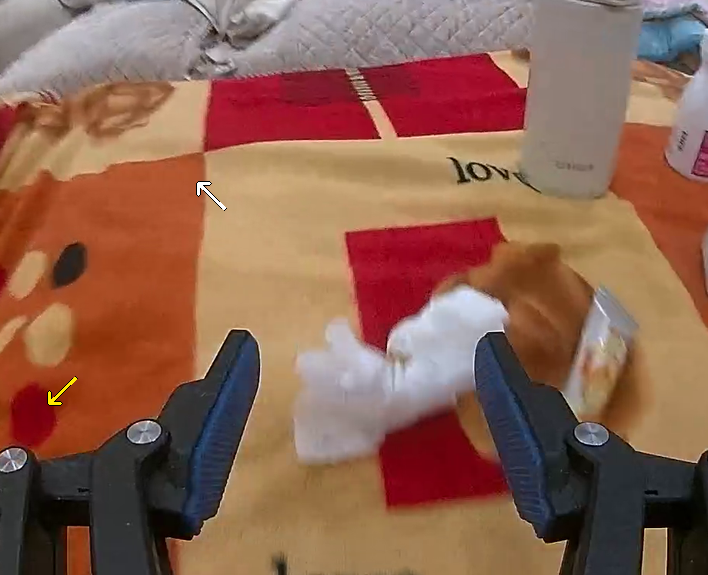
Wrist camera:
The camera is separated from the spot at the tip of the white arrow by 29.9cm.
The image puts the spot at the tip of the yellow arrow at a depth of 18.9cm.
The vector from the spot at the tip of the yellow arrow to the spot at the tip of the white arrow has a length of 17.3cm.
